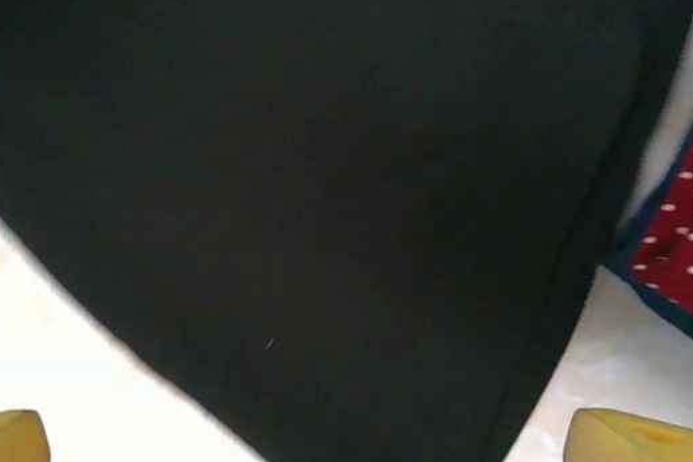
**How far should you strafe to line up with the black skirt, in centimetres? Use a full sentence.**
The left-right offset of the black skirt with respect to the end effector is 0.8 centimeters right.

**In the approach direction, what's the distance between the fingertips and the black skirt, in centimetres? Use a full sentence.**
Along the tool axis, the black skirt sits beyond the tool tip by 21.1 centimeters.

